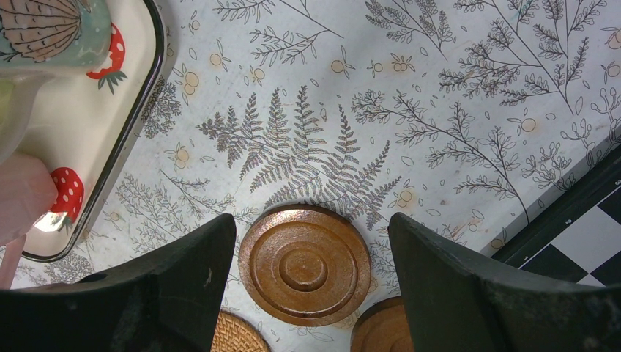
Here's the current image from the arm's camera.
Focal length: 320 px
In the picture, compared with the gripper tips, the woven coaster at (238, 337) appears lower.
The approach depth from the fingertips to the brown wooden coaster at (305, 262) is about 3.4 cm.
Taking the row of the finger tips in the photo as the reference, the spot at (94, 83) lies above it.
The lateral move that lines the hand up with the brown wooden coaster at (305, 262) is 0.6 cm left.
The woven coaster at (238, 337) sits 20.9 cm from the gripper's fingertips.
